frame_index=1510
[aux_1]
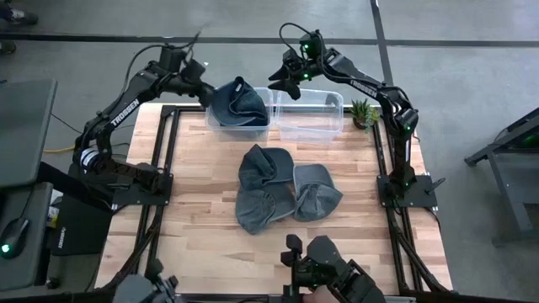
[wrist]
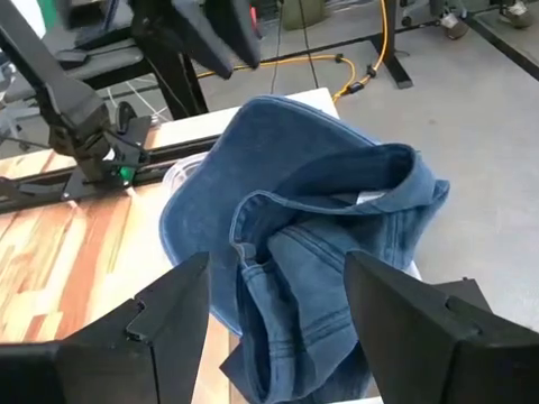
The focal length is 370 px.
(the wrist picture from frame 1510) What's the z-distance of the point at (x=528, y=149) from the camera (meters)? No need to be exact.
approximately 1.7 meters
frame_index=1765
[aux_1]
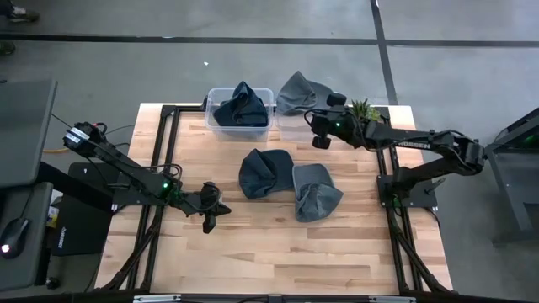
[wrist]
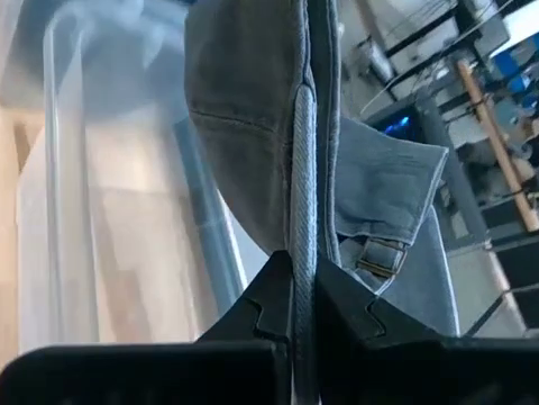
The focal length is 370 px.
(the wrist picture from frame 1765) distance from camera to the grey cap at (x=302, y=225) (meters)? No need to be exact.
approximately 0.1 meters
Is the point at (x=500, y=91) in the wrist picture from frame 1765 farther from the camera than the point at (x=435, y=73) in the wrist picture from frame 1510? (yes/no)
yes
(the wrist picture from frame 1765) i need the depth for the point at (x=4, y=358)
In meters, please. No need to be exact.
approximately 0.2 meters
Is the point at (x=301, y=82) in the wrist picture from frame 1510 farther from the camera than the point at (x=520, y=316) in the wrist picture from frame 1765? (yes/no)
no
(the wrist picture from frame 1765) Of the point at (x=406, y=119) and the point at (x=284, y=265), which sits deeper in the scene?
the point at (x=406, y=119)
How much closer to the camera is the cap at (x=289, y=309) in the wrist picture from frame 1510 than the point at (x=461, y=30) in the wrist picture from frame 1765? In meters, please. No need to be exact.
2.7 meters
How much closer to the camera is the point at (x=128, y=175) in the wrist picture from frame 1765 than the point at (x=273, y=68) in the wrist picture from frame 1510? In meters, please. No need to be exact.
2.4 meters
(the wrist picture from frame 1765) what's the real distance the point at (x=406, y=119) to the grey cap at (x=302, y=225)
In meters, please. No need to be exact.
approximately 2.8 meters
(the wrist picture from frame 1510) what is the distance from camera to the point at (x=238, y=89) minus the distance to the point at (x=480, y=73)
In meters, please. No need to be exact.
approximately 0.4 meters
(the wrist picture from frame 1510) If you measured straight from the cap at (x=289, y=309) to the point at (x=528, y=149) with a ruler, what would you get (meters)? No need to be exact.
approximately 1.8 meters
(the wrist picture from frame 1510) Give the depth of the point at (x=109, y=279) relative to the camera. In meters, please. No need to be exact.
approximately 0.5 meters
